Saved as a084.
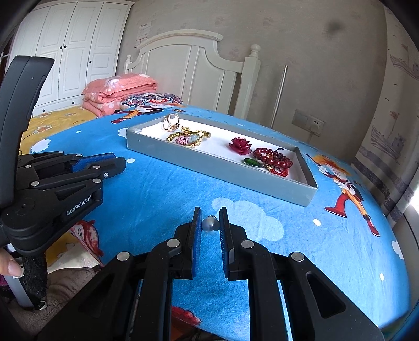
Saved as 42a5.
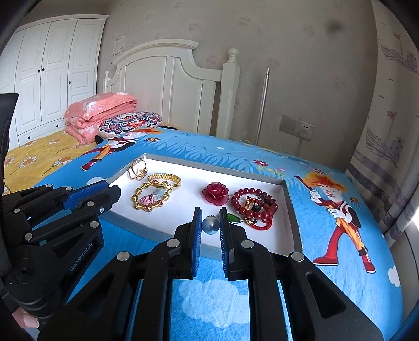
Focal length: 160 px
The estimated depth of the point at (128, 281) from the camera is 2 inches.
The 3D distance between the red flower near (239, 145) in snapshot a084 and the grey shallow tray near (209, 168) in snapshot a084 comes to 4 inches.
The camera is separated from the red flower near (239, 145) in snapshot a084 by 11 inches.
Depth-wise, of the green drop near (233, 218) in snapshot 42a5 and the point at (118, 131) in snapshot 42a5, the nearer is the green drop near (233, 218) in snapshot 42a5.
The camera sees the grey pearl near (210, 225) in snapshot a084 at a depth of 5 inches.
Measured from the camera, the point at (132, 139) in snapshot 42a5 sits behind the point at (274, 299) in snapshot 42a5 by 17 inches.
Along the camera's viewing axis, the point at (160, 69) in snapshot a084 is 45 inches out.
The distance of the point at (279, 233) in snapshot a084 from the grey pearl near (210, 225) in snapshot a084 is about 3 inches.
